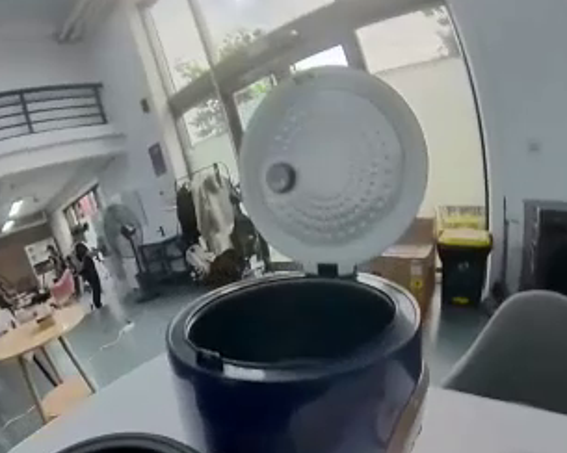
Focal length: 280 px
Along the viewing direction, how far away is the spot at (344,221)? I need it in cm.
49.6 cm.
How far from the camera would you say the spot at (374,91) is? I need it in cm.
45.7 cm.
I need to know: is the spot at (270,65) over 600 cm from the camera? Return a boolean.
False
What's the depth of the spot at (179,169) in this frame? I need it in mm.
4975 mm.
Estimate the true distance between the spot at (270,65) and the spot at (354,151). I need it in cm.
410.9 cm.
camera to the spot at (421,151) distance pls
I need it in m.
0.426 m.
